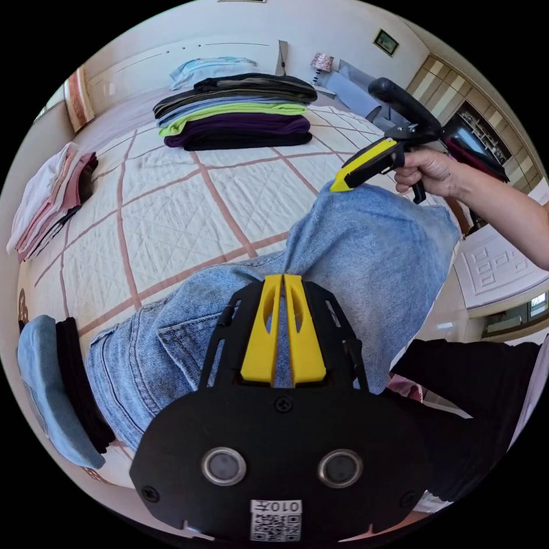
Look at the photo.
the quilted bed at (182, 192) range from camera: 0.251 m.
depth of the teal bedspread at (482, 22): No teal bedspread in this image.
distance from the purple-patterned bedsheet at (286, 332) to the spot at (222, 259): No purple-patterned bedsheet in this image.
